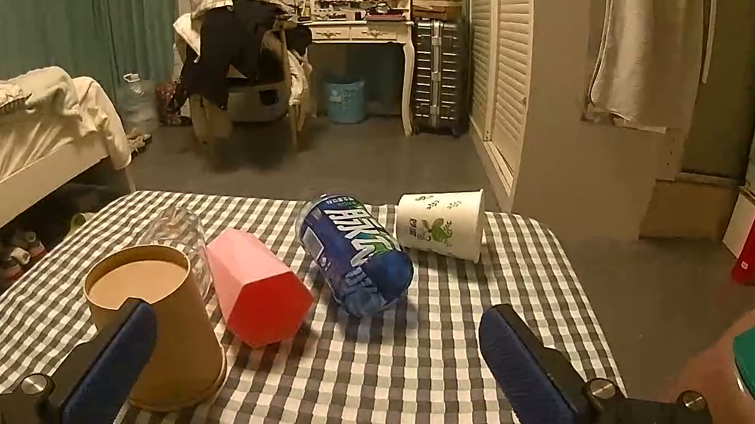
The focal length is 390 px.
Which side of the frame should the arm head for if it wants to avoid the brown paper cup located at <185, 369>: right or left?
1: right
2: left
1
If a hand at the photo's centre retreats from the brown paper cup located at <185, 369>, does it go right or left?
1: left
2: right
2
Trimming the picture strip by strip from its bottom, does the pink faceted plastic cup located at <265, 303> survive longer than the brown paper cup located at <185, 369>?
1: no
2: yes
2
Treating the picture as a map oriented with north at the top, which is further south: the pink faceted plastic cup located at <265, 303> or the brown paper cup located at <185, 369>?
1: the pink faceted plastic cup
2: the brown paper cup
2
